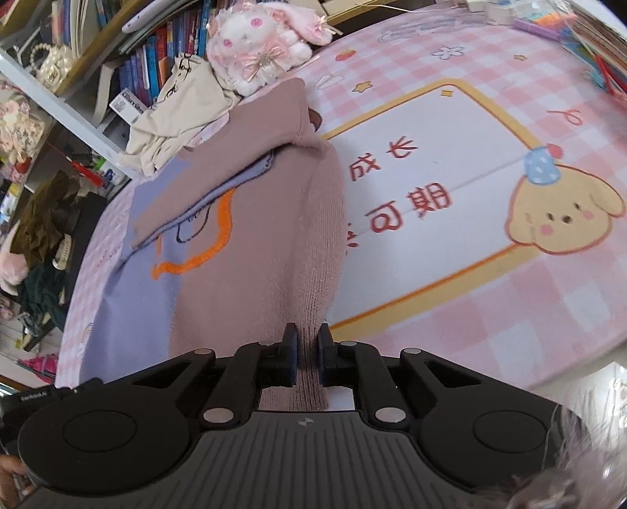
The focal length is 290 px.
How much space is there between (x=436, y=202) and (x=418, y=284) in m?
0.062

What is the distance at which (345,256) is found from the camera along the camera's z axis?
204mm

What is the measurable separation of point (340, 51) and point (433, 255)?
1.359ft

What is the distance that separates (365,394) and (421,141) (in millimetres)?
219

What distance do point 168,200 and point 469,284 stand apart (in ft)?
1.266

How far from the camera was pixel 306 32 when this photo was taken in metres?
0.386

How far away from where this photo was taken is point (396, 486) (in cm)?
3.6

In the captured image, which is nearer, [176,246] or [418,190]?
[418,190]

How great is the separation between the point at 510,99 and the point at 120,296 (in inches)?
18.92

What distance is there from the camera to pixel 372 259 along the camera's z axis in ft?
0.632

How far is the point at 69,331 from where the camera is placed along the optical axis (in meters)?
0.471

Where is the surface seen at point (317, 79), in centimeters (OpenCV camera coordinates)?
(2.1, -26.8, 37.4)

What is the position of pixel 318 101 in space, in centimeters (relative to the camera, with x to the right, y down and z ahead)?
(2.0, -20.3, 33.6)

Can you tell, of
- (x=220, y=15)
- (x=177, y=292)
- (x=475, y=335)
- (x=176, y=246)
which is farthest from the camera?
(x=220, y=15)

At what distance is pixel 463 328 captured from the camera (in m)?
0.141

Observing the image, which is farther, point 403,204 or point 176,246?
point 176,246

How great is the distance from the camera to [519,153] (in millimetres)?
163

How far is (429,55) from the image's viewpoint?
0.275 meters

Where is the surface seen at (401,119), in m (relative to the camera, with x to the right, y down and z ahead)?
(0.093, -0.133, 0.242)

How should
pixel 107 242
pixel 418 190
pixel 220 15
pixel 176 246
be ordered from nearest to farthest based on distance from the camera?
pixel 418 190
pixel 176 246
pixel 220 15
pixel 107 242

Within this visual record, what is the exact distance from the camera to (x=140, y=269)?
0.332 meters

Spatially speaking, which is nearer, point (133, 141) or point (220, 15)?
point (220, 15)

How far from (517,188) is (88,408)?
0.238 metres
